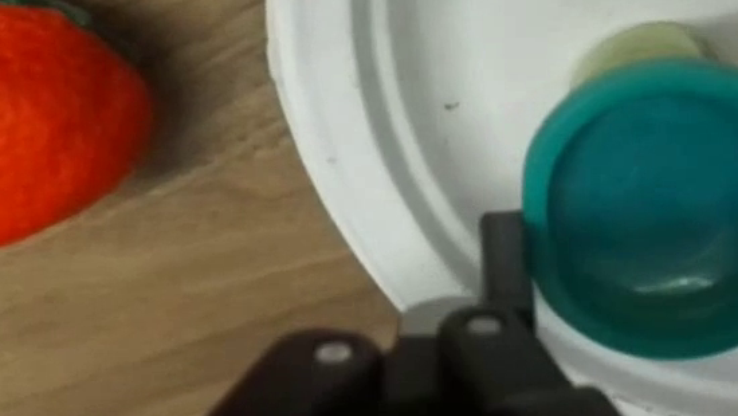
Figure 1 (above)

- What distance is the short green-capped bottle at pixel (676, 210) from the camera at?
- It's about 15.5 cm away.
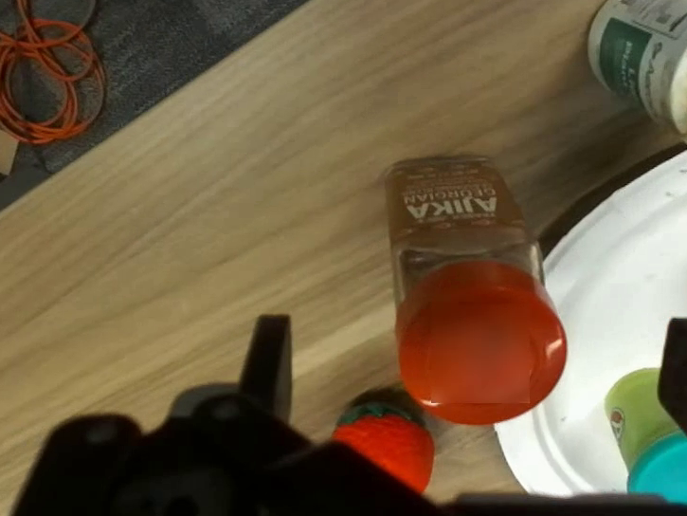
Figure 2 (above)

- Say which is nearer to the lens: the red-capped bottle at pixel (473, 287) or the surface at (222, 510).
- The surface at (222, 510) is closer to the camera.
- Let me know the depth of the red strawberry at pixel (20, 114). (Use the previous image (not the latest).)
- Depth: 18.5 cm.
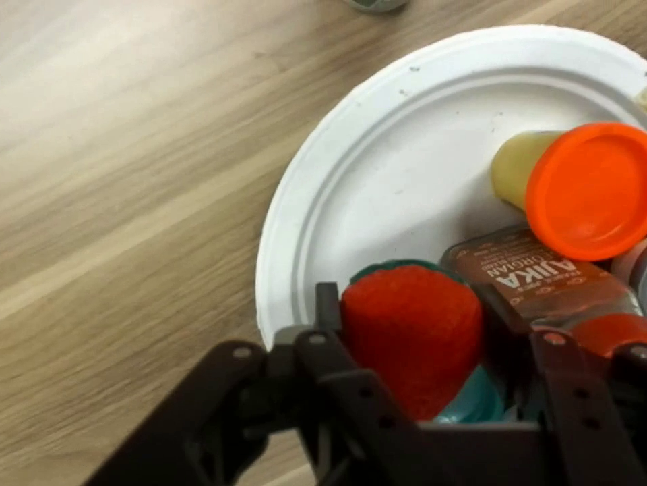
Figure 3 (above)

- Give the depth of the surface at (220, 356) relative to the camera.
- Approximately 11.5 cm.
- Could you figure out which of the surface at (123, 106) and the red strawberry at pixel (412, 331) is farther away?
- Probably the surface at (123, 106).
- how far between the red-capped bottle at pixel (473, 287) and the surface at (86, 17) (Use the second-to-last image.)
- Straight line: 127.6 cm.
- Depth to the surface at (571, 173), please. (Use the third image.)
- The camera is 18.2 cm from the surface at (571, 173).
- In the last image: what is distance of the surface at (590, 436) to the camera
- The surface at (590, 436) sits about 8.5 cm away.
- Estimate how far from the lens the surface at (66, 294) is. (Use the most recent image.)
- Looks like 23.8 cm.
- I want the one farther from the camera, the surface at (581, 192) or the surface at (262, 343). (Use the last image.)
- The surface at (262, 343) is deeper.
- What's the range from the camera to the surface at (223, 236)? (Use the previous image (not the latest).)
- Somewhere near 28.5 cm.
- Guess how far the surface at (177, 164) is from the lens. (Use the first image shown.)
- Looks like 23.0 cm.
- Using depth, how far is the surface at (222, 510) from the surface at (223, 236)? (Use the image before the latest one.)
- Best guess: 17.8 cm.
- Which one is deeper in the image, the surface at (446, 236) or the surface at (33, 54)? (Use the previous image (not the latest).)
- The surface at (33, 54) is further.
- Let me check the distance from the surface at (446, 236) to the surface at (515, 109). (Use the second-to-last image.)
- It's about 8.6 cm.
